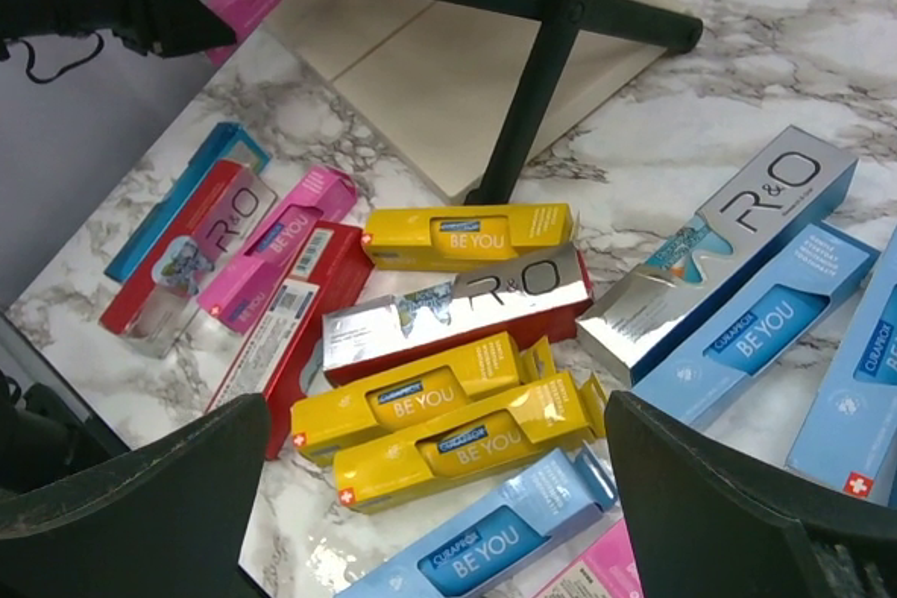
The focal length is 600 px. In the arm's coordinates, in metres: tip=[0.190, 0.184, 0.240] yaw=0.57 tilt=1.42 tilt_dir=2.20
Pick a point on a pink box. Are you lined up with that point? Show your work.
Pink box: at (594, 597)
Going straight down, the gripper lands at: (577, 548)
Error right in the image ≈ 0.005 m
Error up in the image ≈ -0.023 m
Image right, in the arm's axes = (cos(yaw), sin(yaw)) = (cos(0.57), sin(0.57)) = (0.842, 0.540)
Image up, in the arm's axes = (-sin(yaw), cos(yaw)) = (-0.540, 0.842)
Move = error right × image right + error up × image up = 0.005 × (0.842, 0.540) + (-0.023) × (-0.540, 0.842) = (0.017, -0.017) m
Goal = tip + move = (0.190, 0.184) + (0.017, -0.017) = (0.207, 0.167) m
Length of the move = √(0.017² + (-0.017)²) = 0.024 m
Lined up (within 0.02 m)? 0.024 ≥ 0.02, so no
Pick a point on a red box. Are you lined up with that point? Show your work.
Red box: at (276, 363)
Going straight down, the gripper lands at: (577, 548)
Error right in the image ≈ -0.200 m
Error up in the image ≈ 0.139 m
Image right, in the arm's axes = (cos(yaw), sin(yaw)) = (cos(0.57), sin(0.57)) = (0.842, 0.540)
Image up, in the arm's axes = (-sin(yaw), cos(yaw)) = (-0.540, 0.842)
Move = error right × image right + error up × image up = -0.200 × (0.842, 0.540) + 0.139 × (-0.540, 0.842) = (-0.243, 0.009) m
Goal = tip + move = (0.190, 0.184) + (-0.243, 0.009) = (-0.053, 0.193) m
Length of the move = √((-0.243)² + 0.009²) = 0.243 m
Lined up (within 0.02 m)? 0.243 ≥ 0.02, so no
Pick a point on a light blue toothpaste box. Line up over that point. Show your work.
Light blue toothpaste box: at (856, 424)
Going straight down, the gripper lands at: (577, 548)
Error right in the image ≈ 0.141 m
Error up in the image ≈ 0.046 m
Image right, in the arm's axes = (cos(yaw), sin(yaw)) = (cos(0.57), sin(0.57)) = (0.842, 0.540)
Image up, in the arm's axes = (-sin(yaw), cos(yaw)) = (-0.540, 0.842)
Move = error right × image right + error up × image up = 0.141 × (0.842, 0.540) + 0.046 × (-0.540, 0.842) = (0.094, 0.115) m
Goal = tip + move = (0.190, 0.184) + (0.094, 0.115) = (0.284, 0.299) m
Length of the move = √(0.094² + 0.115²) = 0.149 m
Lined up before the move (within 0.02 m)? 0.149 ≥ 0.02, so no
